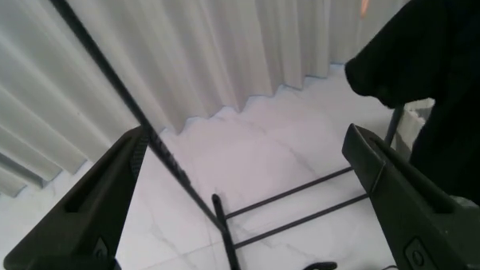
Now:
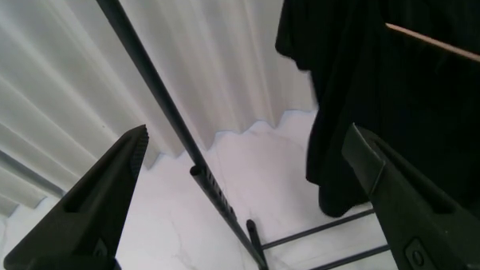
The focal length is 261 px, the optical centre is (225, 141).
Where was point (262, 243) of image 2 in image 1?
[226, 213]
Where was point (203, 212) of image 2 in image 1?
[174, 190]
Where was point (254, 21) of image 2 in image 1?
[212, 13]
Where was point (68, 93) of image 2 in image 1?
[41, 82]
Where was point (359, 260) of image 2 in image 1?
[308, 222]
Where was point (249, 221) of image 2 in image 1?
[214, 195]
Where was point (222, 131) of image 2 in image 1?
[192, 117]
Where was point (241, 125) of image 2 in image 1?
[208, 110]
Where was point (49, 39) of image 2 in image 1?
[21, 32]
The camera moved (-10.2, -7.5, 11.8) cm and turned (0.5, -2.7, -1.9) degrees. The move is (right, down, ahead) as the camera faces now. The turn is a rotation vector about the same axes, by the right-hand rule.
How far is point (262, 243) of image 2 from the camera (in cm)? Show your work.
Match in image 1: (226, 213)
Lens distortion: small
Without the rotation = (226, 213) rotated by (-0.5, 2.7, 1.9) degrees = (236, 216)
Parallax in y = 216 - 243 = -27 px
Pixels from centre = 216 - 141 = 75 px
Depth = (focal length · move down - pixels from centre · move ahead) / parallax = (261 · (-7.5) - 75 · 11.8) / (-27) = (-1957.5 - 885) / (-27) = -2842.5 / (-27) = 105.3 cm
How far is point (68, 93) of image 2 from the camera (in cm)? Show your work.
Match in image 1: (41, 82)
Lens distortion: small
Without the rotation = (41, 82) rotated by (-0.5, 2.7, 1.9) degrees = (61, 81)
Parallax in y = 81 - 93 = -12 px
Pixels from centre = 81 - 141 = -60 px
Depth = (focal length · move down - pixels from centre · move ahead) / parallax = (261 · (-7.5) - (-60) · 11.8) / (-12) = (-1957.5 - (-708)) / (-12) = -1249.5 / (-12) = 104.1 cm
